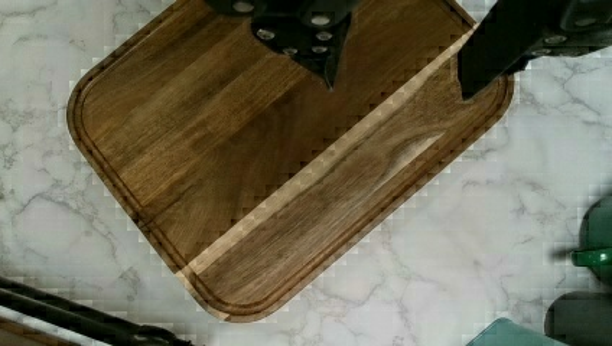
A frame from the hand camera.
what is distance of the spot at 311,237 to the camera
In inches, please. Just the number.
Answer: 17.0
From this vantage point, how far off is the spot at 70,25 in inches? Just the number.
Answer: 19.0
Estimate depth: the handle at pixel 71,317. In inches, please. Just the number.
Answer: 14.1
How far away does the spot at 273,208 sit from the point where this was shot in inches? Just the number.
Answer: 17.1
distance camera the flat wooden tray at pixel 274,157
In inches, please. Just the number.
Answer: 17.4
Can you estimate how far the spot at 127,170 is from the handle at pixel 71,317 in inches? Just the number.
Answer: 5.7
Give the depth of the spot at 237,100 relative to the camera. In inches, please. Just the number.
Answer: 17.8
